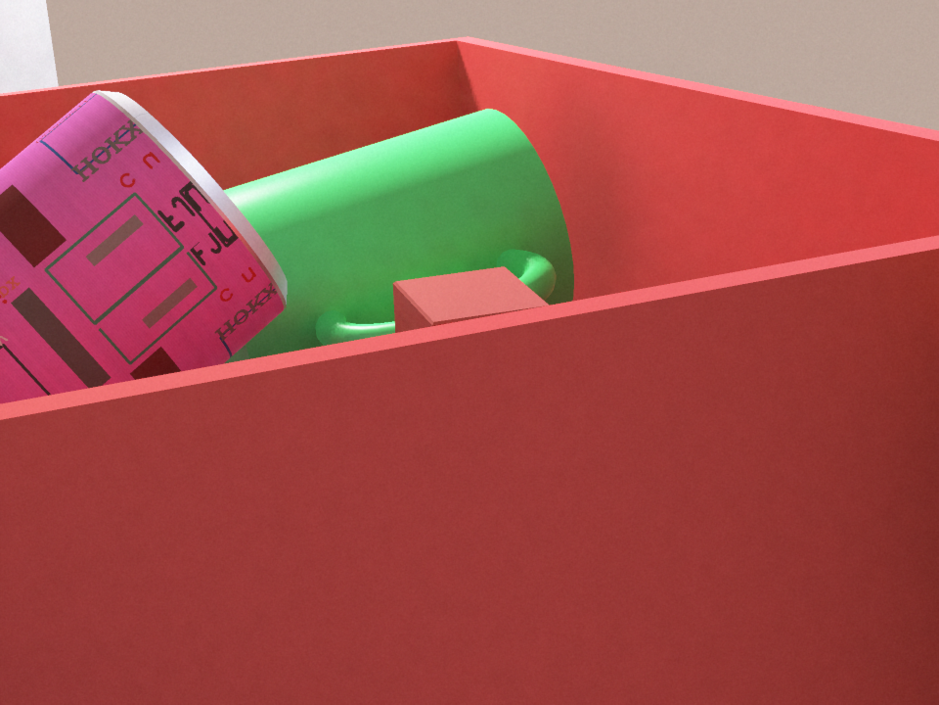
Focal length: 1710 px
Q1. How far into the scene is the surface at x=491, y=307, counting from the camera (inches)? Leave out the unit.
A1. 17.0

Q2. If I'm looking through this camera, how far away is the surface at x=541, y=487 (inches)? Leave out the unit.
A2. 10.9

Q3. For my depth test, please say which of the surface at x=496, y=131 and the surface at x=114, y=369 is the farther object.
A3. surface at x=496, y=131

